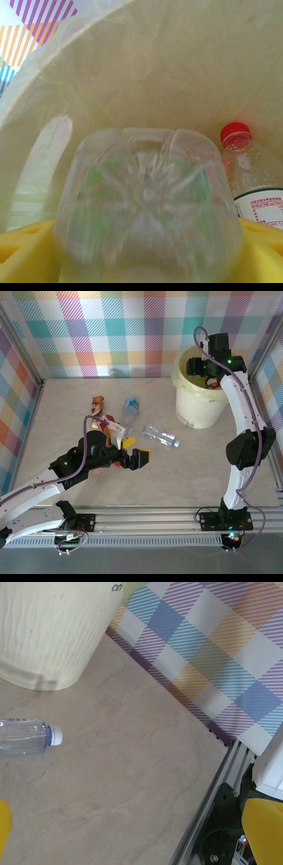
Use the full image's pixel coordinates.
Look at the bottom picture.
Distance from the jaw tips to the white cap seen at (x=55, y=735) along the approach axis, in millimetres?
254 mm
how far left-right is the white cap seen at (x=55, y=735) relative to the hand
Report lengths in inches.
left: 4.3 in
